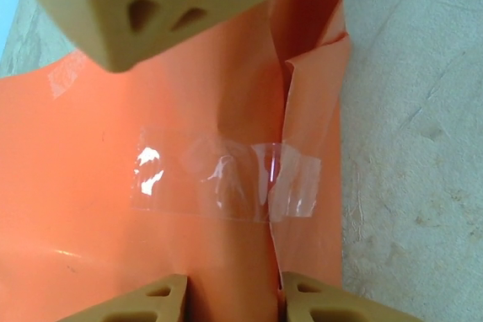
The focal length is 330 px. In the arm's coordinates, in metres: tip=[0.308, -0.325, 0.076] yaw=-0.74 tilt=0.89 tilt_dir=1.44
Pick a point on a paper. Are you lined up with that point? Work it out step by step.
Paper: pixel (91, 179)
Spot straight below the gripper: (314, 274)
Offset right in the image ≈ -0.053 m
Offset up in the image ≈ 0.036 m
Image right, in the arm's axes = (cos(yaw), sin(yaw)) = (cos(-0.74), sin(-0.74)) = (0.738, -0.674)
Image up, in the arm's axes = (-sin(yaw), cos(yaw)) = (0.674, 0.738)
Move = offset right · image right + offset up · image up = -0.053 · (0.738, -0.674) + 0.036 · (0.674, 0.738) = (-0.015, 0.062) m
Goal = tip + move = (0.308, -0.325) + (-0.015, 0.062) = (0.293, -0.263) m
Distance to move = √((-0.015)² + 0.062²) = 0.064 m
Lined up (within 0.02 m)? 0.064 ≥ 0.02, so no
